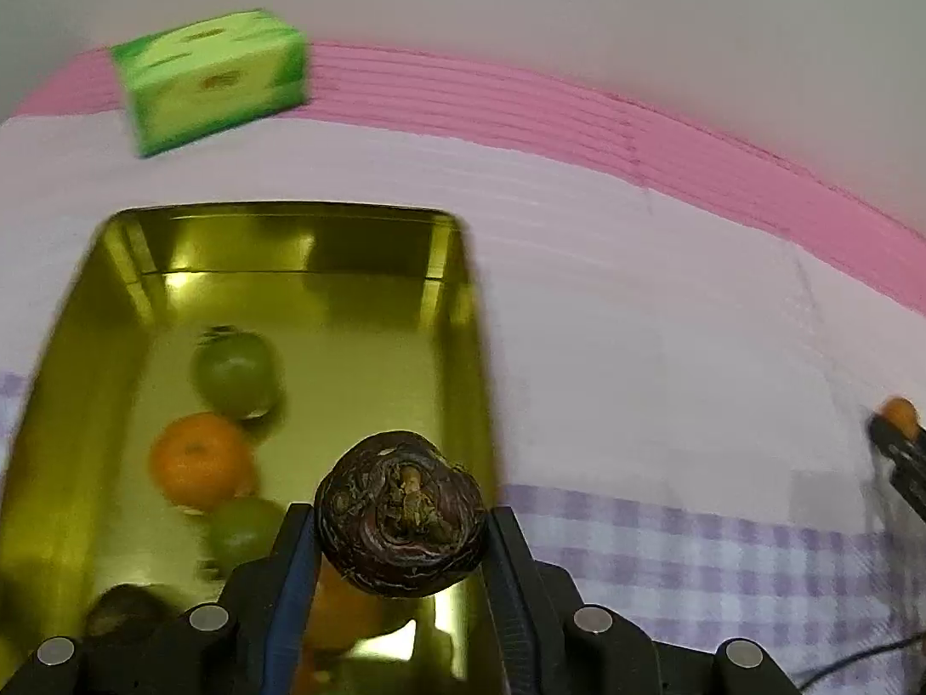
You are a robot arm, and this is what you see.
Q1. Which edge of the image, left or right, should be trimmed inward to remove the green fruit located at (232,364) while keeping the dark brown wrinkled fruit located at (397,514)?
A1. left

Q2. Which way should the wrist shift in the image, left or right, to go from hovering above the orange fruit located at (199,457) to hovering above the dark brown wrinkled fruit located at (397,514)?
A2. right

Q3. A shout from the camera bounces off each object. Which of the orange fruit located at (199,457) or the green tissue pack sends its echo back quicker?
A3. the orange fruit

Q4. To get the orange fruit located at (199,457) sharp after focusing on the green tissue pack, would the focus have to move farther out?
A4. no

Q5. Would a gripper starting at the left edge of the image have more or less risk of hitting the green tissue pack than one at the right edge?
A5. more

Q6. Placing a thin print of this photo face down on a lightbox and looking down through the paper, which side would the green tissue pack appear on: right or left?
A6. right

